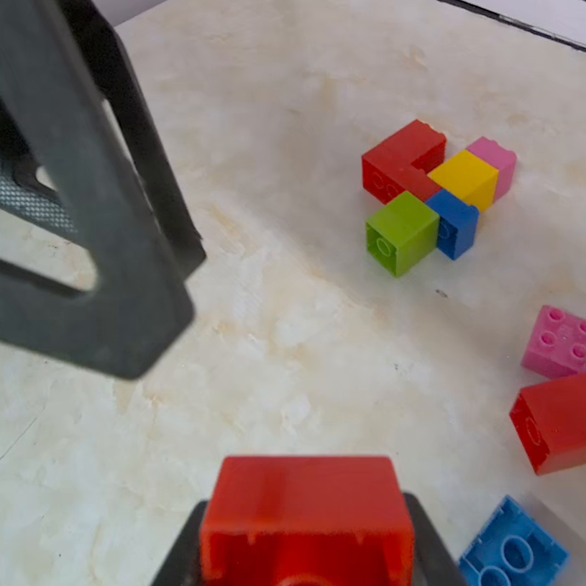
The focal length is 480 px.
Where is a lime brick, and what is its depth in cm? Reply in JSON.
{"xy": [400, 230], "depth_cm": 31.7}
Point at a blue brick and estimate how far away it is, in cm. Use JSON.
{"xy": [515, 560], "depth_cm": 21.4}
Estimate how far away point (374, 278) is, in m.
0.335
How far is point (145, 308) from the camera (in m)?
0.077
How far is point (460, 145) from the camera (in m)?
0.405
